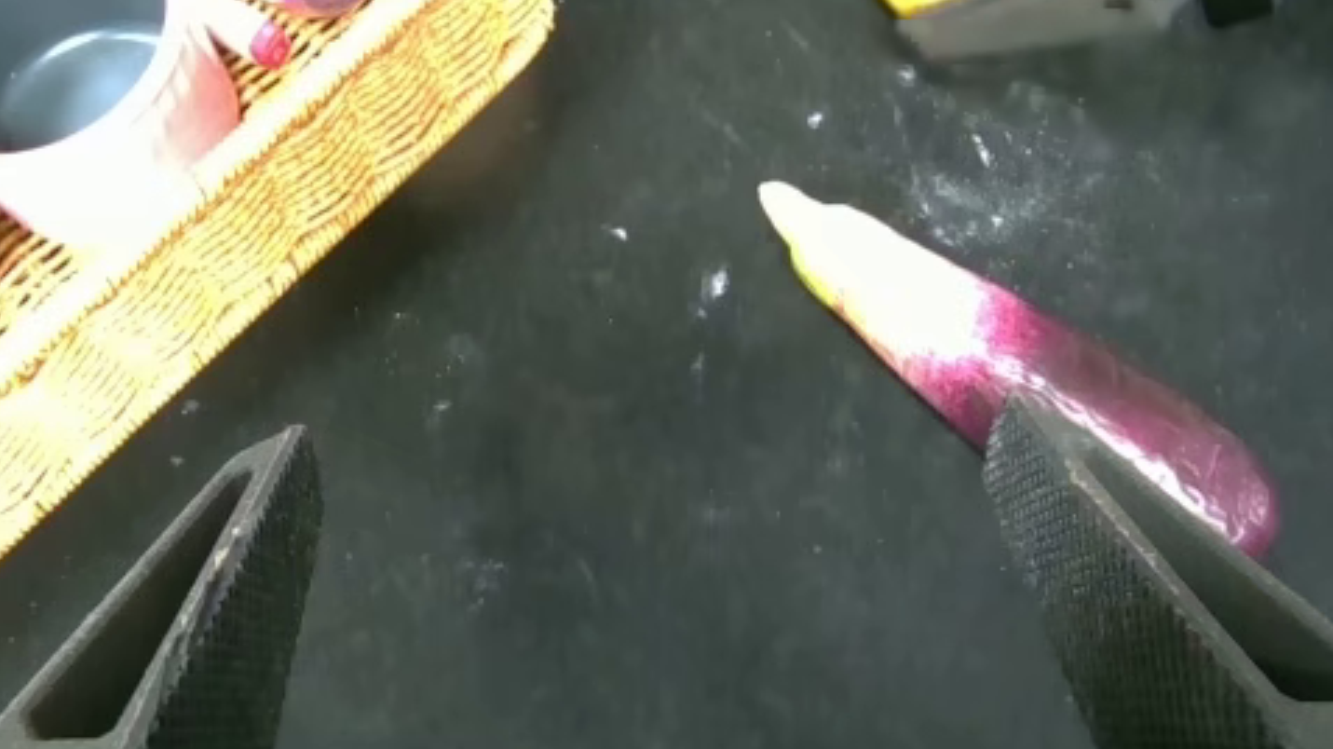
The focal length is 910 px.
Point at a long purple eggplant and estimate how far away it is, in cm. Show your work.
Pixel: (962, 336)
Endpoints: (791, 254), (1276, 531)
Span in the image = sqrt((1276 - 791)^2 + (531 - 254)^2) = 559 px
Real span ≈ 15.1 cm
Depth = focal length * real span / span in the image = 910 * 15.1 / 559 = 24.6 cm
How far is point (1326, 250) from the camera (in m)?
0.290
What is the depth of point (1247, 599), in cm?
8.3
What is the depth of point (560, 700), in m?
0.263
